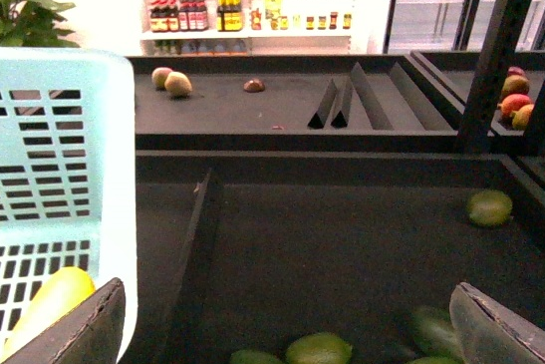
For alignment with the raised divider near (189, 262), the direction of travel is left.
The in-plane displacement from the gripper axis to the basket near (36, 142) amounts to 20.9 centimeters left and 6.0 centimeters down.
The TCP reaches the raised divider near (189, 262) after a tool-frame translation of 9.7 centimeters left, 26.0 centimeters down and 34.2 centimeters forward.
